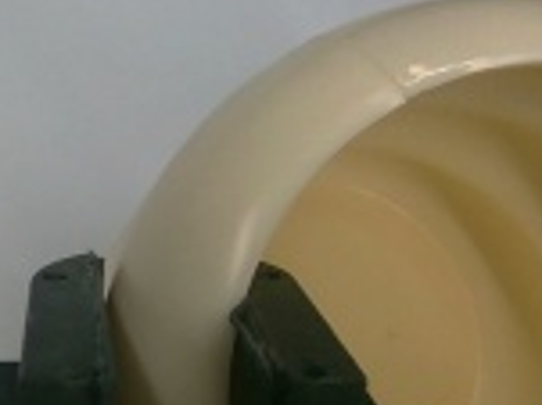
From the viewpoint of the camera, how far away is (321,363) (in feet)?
0.262

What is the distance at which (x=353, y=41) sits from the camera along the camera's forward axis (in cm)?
10.8

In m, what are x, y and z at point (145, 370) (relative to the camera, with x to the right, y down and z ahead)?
(-0.015, 0.020, 0.091)

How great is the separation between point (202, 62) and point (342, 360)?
0.198 meters

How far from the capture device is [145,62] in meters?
0.256

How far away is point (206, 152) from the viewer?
0.100 metres

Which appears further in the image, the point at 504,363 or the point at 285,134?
the point at 504,363

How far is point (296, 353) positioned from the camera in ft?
0.267

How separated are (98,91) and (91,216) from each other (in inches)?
1.64

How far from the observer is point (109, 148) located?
24.1cm

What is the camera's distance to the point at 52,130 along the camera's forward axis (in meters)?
0.234

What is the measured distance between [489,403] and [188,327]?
0.122 metres

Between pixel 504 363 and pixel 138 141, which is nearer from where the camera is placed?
pixel 504 363

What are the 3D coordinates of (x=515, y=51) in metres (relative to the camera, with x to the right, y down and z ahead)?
(0.031, -0.020, 0.116)

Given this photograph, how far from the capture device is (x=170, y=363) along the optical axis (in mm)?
90

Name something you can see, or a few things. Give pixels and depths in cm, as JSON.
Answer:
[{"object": "cream bowl", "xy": [472, 292], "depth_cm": 19.2}]

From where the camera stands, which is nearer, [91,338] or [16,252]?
[91,338]

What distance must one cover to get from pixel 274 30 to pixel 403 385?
0.469ft
